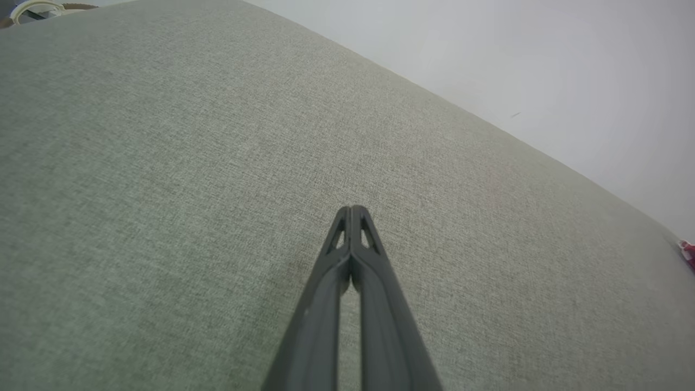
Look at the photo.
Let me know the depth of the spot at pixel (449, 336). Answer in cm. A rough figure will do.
14 cm.

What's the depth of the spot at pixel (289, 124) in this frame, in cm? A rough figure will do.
19 cm.

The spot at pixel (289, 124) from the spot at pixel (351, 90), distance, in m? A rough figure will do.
0.10 m.

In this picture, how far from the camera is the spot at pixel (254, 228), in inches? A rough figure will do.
5 in.

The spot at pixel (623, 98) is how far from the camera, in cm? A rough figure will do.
49 cm.

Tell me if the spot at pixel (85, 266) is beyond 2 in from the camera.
Yes.

